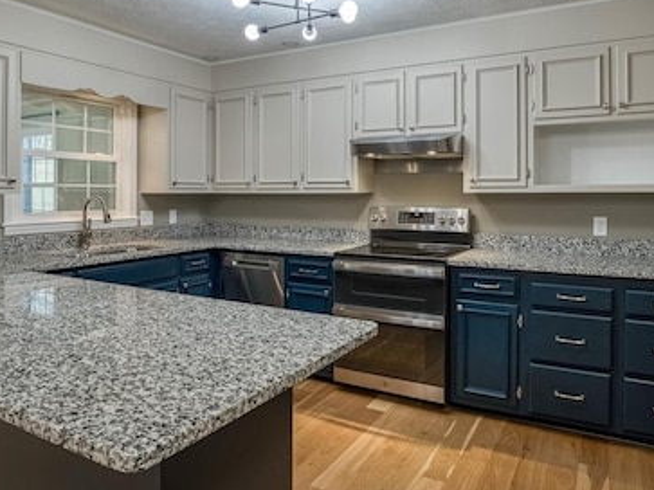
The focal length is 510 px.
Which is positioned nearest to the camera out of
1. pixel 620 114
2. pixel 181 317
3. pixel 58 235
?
pixel 181 317

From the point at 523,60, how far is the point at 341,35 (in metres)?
1.27

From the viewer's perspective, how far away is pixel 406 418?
9.96 feet

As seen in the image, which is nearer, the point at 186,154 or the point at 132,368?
the point at 132,368

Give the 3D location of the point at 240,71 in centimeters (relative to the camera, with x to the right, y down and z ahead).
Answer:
(-73, -148, 417)

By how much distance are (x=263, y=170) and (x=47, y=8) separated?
72.5 inches

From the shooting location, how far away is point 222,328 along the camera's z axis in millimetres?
1480

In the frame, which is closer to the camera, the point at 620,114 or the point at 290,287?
the point at 620,114

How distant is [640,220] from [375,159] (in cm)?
179

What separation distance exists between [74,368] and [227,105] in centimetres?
345

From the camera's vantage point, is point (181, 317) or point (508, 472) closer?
point (181, 317)

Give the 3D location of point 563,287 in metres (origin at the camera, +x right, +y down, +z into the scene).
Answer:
(1.25, 0.21, 2.74)

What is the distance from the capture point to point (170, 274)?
3565 millimetres

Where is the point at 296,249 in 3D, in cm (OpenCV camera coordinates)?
(-22, 2, 364)

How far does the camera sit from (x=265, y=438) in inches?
50.0

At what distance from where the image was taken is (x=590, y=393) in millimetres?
2731

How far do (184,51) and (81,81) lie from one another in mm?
952

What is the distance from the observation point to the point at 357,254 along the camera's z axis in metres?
3.32

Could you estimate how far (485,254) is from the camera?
10.8ft

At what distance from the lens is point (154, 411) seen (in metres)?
0.92

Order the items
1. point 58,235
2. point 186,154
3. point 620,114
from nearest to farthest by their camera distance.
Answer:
1. point 620,114
2. point 58,235
3. point 186,154

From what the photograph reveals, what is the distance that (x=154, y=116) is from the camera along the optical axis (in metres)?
4.02

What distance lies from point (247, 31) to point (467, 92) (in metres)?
1.50
